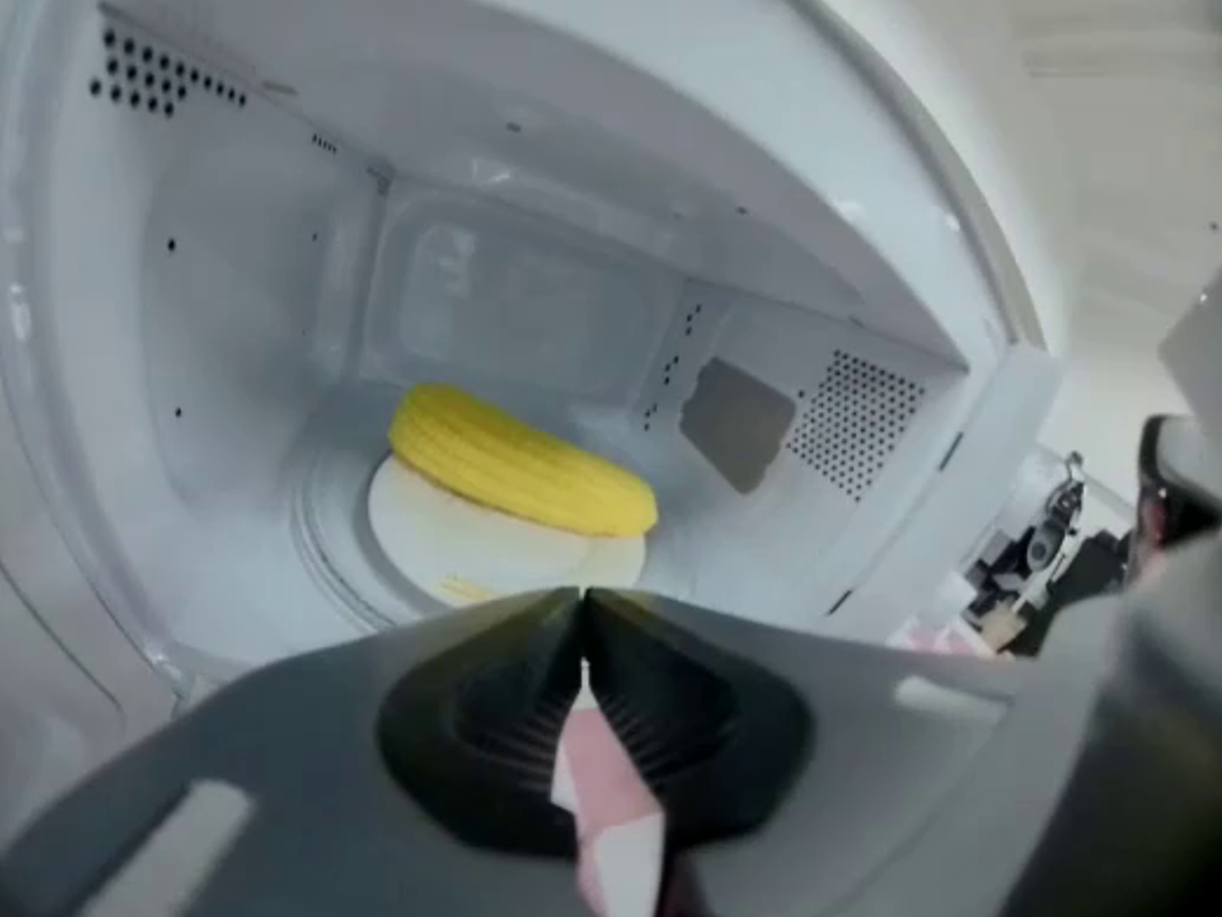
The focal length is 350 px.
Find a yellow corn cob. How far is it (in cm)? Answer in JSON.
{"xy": [479, 451], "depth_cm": 17.6}
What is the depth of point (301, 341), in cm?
20.6
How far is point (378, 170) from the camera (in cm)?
20.6
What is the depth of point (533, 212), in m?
0.268
